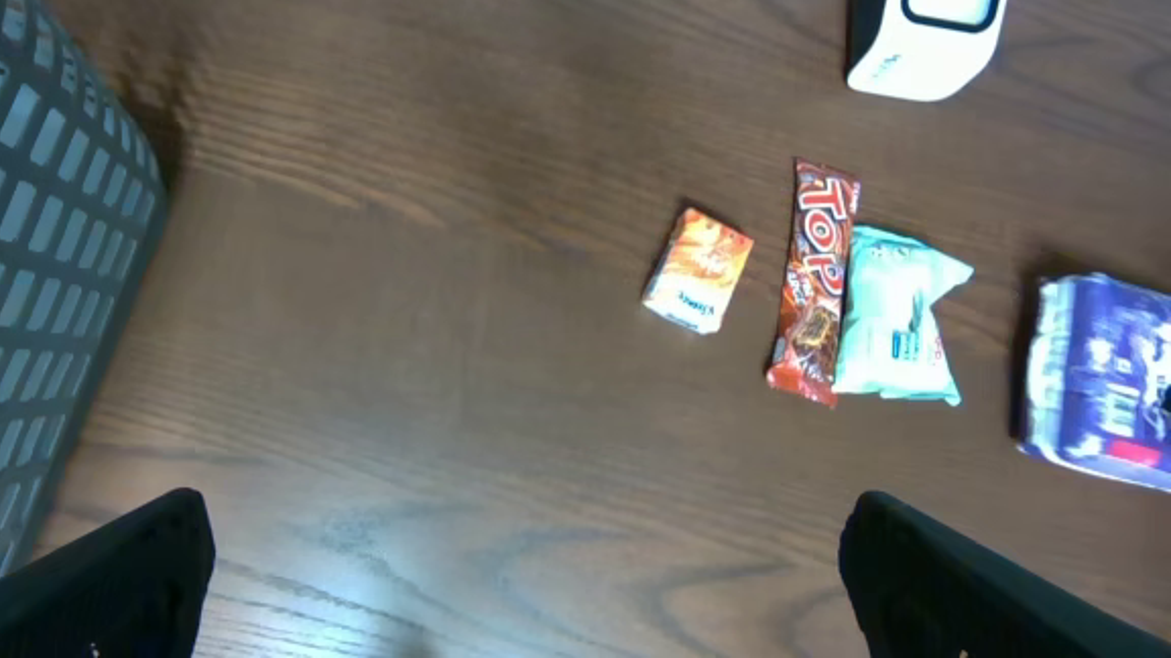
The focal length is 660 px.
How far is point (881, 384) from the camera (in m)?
0.453
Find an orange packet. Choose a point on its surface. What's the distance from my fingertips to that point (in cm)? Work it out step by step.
Where the fingertips would meet: pixel (517, 526), depth ≈ 9.5 cm
Orange packet: pixel (704, 260), depth ≈ 45.9 cm
Ahead = object depth - fingertip depth = 45.9 - 9.5 = 36.4 cm
Right of the fingertips ≈ 12.6 cm
Down from the fingertips ≈ -5.6 cm
Straight-line distance = √(ahead² + right² + down²) = √(36.4² + 12.6² + (-5.6)²) = 38.9 cm
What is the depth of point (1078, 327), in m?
0.451
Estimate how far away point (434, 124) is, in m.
0.485
